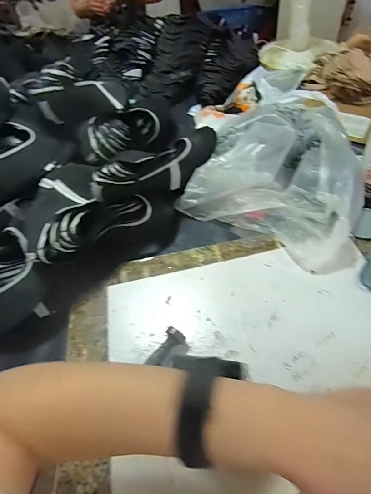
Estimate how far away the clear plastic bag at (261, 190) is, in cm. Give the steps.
Endpoints: (189, 181), (355, 258)
True size: about 34.2 cm
Apparent size = sqrt((355 - 189)^2 + (258 - 181)^2) = 183 px
Focal length: about 300 px
Distance = focal length * true size / apparent size = 300 * 34.2 / 183 = 56.1 cm
